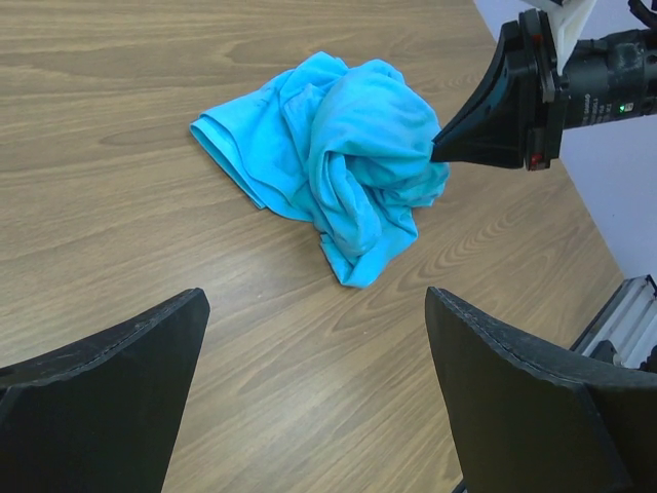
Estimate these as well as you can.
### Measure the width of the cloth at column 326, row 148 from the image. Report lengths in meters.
0.205 meters

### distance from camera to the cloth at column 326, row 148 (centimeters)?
31.8 centimeters

